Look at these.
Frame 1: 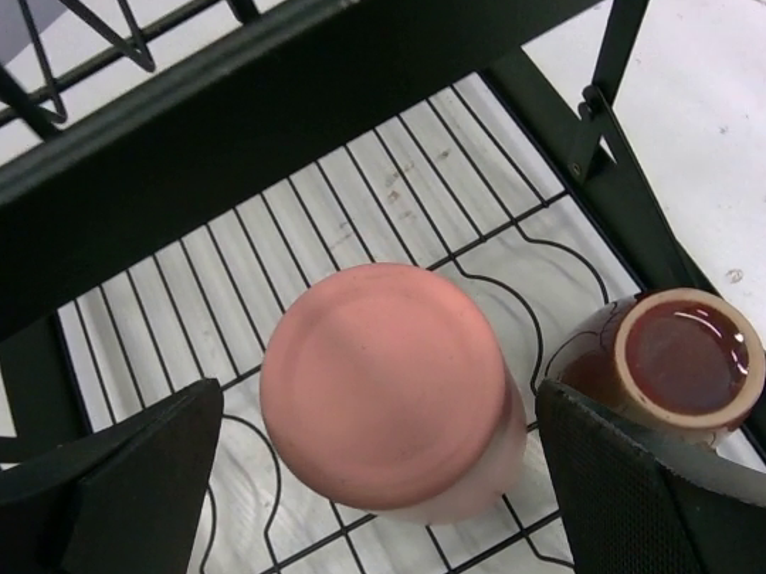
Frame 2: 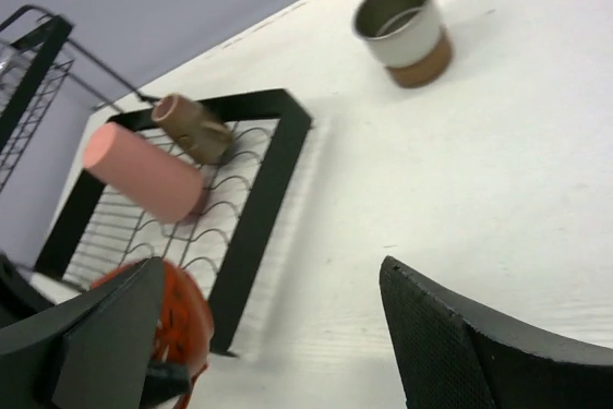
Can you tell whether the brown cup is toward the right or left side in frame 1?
right
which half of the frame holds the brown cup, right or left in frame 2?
left
